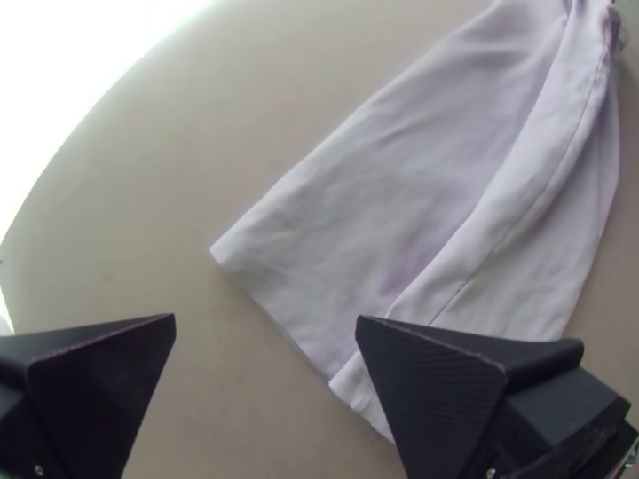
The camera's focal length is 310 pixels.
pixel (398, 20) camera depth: 24.1 cm
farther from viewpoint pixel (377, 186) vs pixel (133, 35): pixel (133, 35)
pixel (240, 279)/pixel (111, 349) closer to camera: pixel (111, 349)
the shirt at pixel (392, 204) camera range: 20.8 cm
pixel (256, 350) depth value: 19.7 cm
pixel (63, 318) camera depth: 21.5 cm
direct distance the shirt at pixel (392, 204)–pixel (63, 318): 31.5 cm
